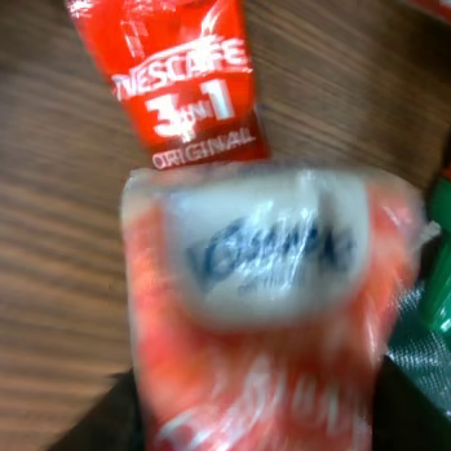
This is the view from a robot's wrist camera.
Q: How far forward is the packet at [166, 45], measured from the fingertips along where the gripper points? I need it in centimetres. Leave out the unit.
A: 2.5
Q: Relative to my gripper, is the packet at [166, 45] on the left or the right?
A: left
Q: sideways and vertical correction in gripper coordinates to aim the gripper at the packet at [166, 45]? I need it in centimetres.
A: left 2.2 and up 6.9
